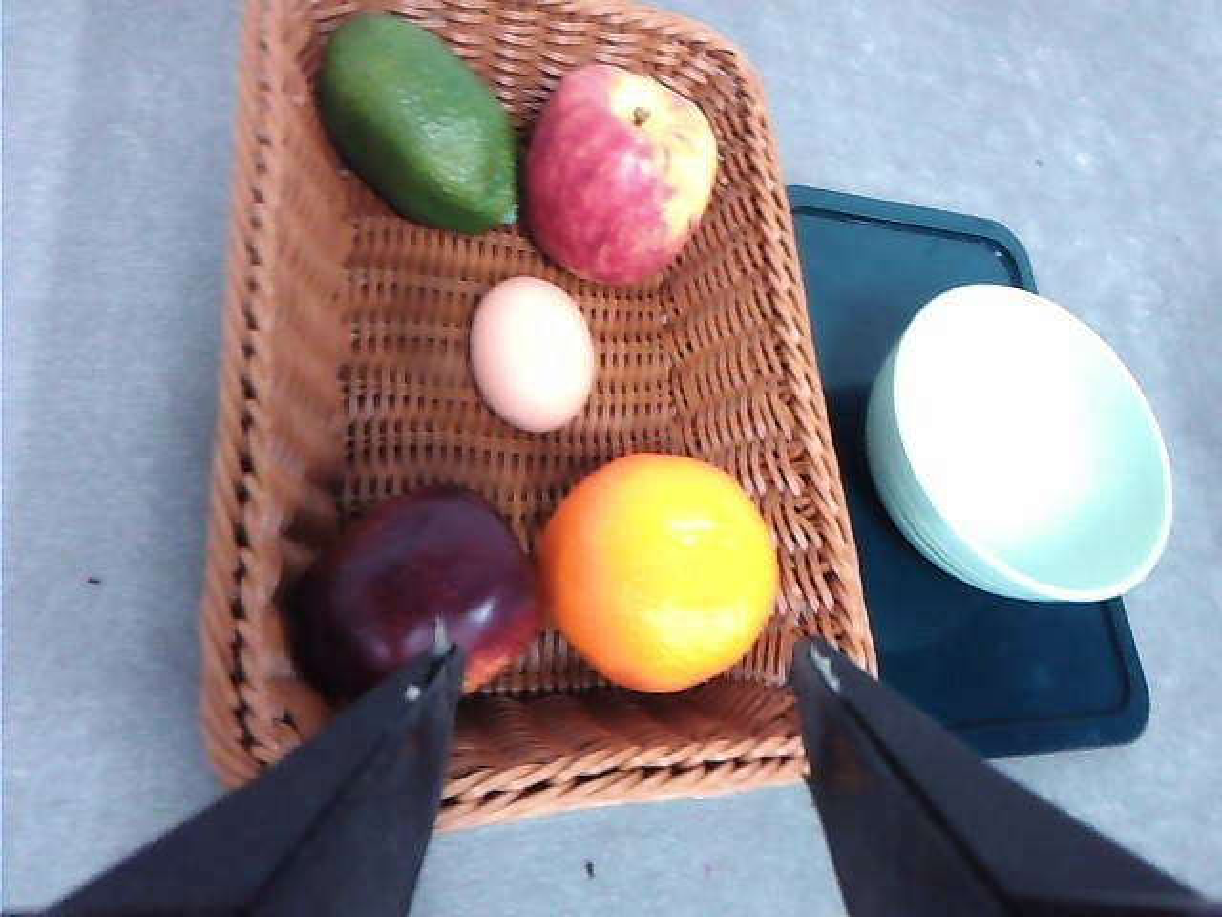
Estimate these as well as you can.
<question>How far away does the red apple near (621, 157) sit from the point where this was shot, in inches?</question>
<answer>11.8 in.</answer>
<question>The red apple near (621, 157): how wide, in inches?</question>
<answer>2.6 in</answer>
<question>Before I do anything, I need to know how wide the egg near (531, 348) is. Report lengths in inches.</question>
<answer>The egg near (531, 348): about 1.7 in.</answer>
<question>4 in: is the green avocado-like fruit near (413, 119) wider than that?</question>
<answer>No</answer>
